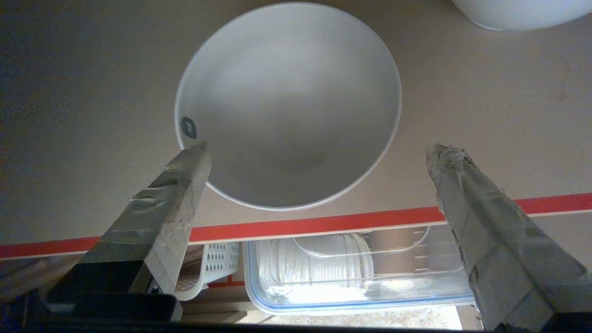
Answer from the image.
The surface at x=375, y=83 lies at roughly 16.8 cm from the camera.
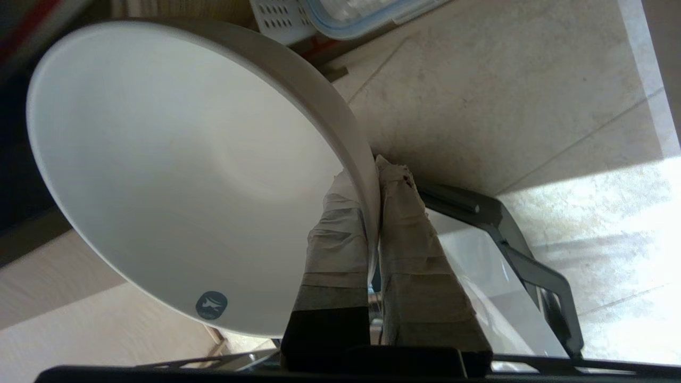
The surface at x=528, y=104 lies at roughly 59.0 cm from the camera.
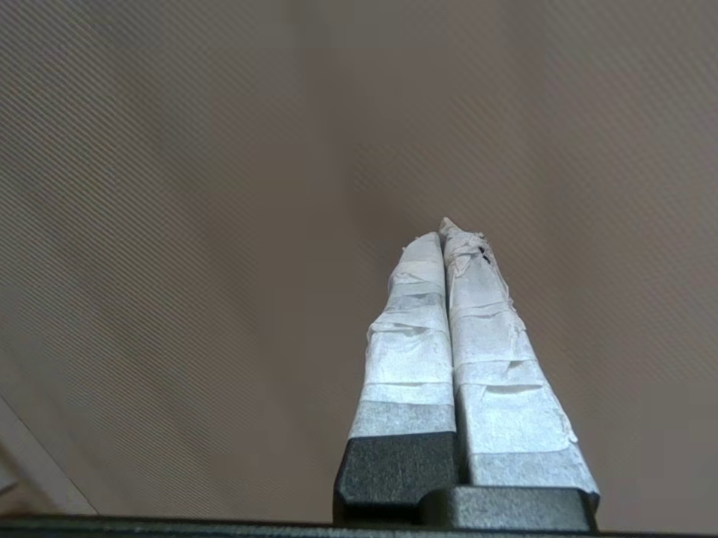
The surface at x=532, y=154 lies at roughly 22.5 cm from the camera.
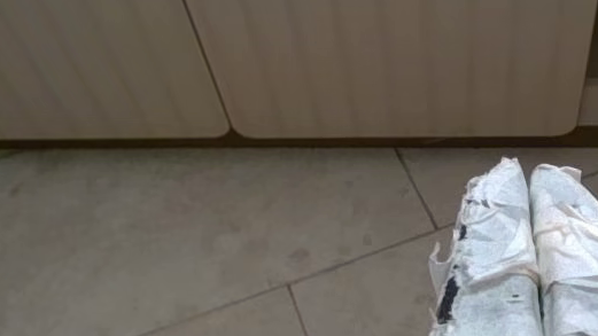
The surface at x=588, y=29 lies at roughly 75.7 cm from the camera.
